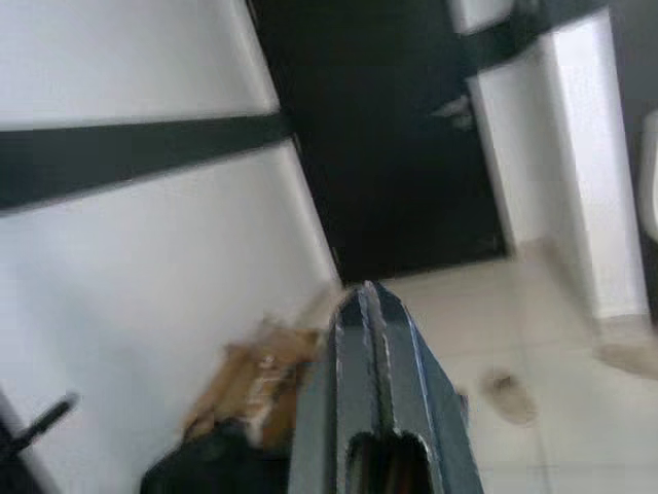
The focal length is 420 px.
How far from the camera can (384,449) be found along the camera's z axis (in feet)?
0.224

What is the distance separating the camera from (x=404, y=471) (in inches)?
2.64

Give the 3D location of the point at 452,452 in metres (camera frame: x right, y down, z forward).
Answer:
(0.019, 0.033, 0.065)

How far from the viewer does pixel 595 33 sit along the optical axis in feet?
3.196

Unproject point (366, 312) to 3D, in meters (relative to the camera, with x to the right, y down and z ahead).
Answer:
(0.007, 0.014, 0.090)

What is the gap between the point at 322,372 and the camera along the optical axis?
81 millimetres

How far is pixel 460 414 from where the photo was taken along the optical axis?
0.071m

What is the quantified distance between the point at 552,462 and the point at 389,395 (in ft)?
3.412

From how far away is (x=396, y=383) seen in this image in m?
0.073

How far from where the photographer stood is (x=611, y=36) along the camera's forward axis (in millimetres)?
968

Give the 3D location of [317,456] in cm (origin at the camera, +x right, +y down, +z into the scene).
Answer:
(-0.3, 3.5, 6.8)

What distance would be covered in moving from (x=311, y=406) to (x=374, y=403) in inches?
0.49

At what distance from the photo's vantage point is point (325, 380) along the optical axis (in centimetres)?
7.9

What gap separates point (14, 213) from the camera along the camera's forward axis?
79.7cm
